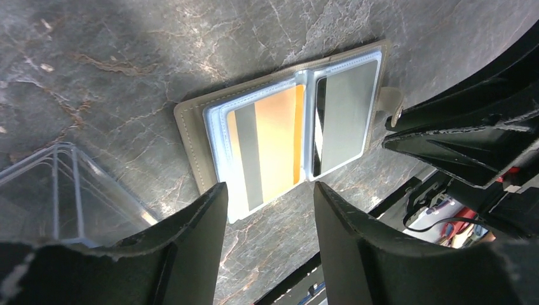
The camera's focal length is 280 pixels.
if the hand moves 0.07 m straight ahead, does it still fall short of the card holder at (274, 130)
no
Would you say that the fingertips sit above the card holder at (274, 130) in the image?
no
